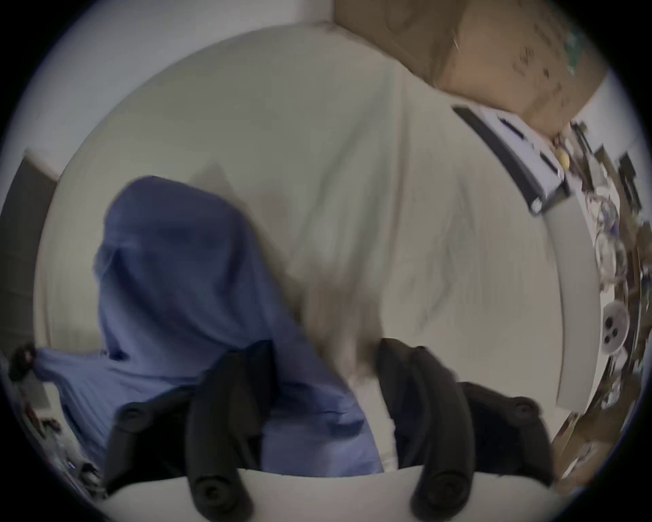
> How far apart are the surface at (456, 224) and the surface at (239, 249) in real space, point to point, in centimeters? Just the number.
13.6
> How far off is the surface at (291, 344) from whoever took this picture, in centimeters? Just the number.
9.3
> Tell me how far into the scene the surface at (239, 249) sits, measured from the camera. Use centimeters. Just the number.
9.9
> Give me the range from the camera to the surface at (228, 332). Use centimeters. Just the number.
9.2
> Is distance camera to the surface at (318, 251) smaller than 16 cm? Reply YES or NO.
YES
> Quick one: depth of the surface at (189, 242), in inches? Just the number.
3.7
